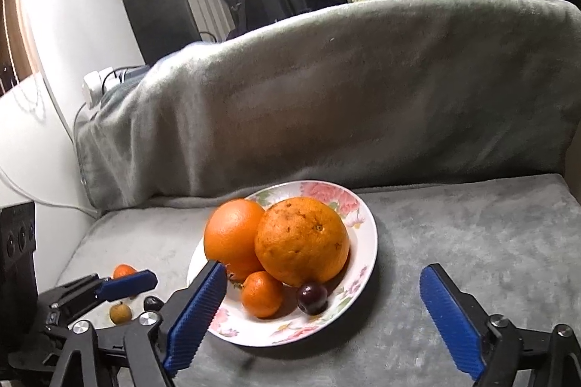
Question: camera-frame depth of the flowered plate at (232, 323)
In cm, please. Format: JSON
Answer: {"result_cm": 18.1}

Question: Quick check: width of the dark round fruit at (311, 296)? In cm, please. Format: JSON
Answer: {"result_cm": 2.1}

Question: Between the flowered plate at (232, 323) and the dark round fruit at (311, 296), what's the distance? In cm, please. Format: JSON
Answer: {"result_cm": 7.1}

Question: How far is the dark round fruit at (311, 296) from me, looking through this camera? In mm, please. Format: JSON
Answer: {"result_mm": 169}

